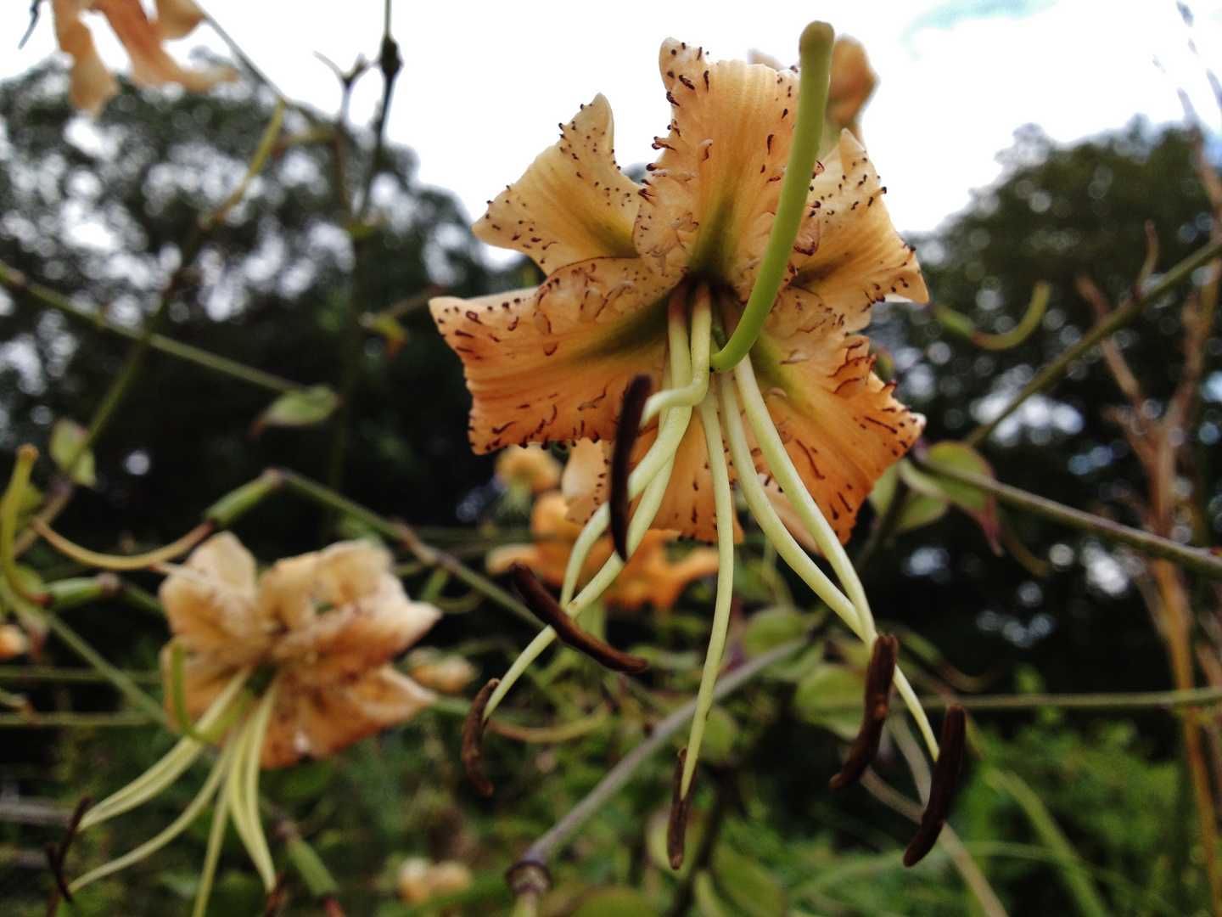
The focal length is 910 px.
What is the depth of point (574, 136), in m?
0.12
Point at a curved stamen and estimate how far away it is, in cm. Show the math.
Position in the image: (646, 510)
Endpoints: (484, 719), (686, 308)
Size in the image = sqrt((686 - 484)^2 + (719 - 308)^2) = 458 px
True size: about 6.2 cm
Depth = focal length * true size / size in the image = 910 * 6.2 / 458 = 12.3 cm
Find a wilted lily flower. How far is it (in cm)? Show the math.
Position in the image: (699, 329)
Endpoints: (687, 794), (705, 54)
Size in the image = sqrt((705 - 687)^2 + (794 - 54)^2) = 740 px
True size: about 10.7 cm
Depth = focal length * true size / size in the image = 910 * 10.7 / 740 = 13.2 cm
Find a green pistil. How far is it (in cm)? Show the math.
Position in the image: (789, 191)
Endpoints: (733, 367), (831, 27)
Size in the image = sqrt((831 - 733)^2 + (367 - 27)^2) = 354 px
True size: about 3.9 cm
Depth = focal length * true size / size in the image = 910 * 3.9 / 354 = 10.0 cm
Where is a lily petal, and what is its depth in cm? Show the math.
Position in the image: (719, 169)
Endpoints: (709, 277), (728, 61)
Size in the image = sqrt((728 - 709)^2 + (277 - 61)^2) = 217 px
True size: about 3.0 cm
Depth = focal length * true size / size in the image = 910 * 3.0 / 217 = 12.6 cm
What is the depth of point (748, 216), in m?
0.13
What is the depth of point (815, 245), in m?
0.13
